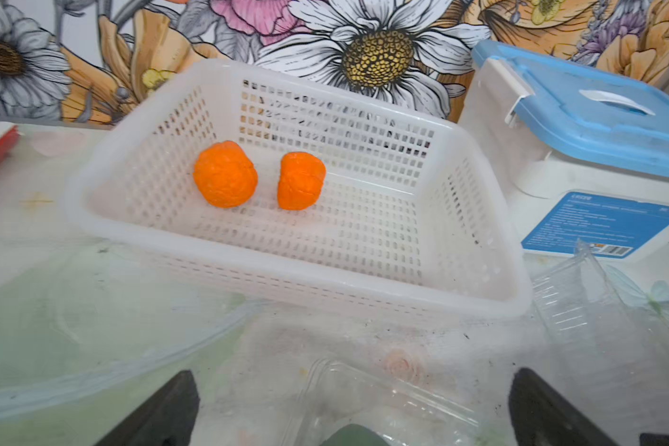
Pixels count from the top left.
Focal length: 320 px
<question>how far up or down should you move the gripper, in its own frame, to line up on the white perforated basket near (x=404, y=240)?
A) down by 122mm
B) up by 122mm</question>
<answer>A) down by 122mm</answer>
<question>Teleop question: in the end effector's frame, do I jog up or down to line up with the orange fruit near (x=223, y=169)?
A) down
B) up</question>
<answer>A) down</answer>
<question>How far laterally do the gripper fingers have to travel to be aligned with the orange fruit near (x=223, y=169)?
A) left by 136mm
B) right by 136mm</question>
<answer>A) left by 136mm</answer>
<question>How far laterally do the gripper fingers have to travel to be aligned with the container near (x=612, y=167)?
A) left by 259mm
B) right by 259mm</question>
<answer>B) right by 259mm</answer>
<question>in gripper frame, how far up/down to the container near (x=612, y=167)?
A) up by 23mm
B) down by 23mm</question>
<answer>B) down by 23mm</answer>
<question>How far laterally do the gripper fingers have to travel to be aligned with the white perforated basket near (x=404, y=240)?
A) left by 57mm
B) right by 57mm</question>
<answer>B) right by 57mm</answer>
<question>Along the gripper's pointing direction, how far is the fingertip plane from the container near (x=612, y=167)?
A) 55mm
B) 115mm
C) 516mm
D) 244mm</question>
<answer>D) 244mm</answer>
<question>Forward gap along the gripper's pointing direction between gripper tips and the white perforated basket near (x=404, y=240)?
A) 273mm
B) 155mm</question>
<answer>A) 273mm</answer>
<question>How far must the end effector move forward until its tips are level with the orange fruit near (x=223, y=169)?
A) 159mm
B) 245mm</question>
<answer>B) 245mm</answer>
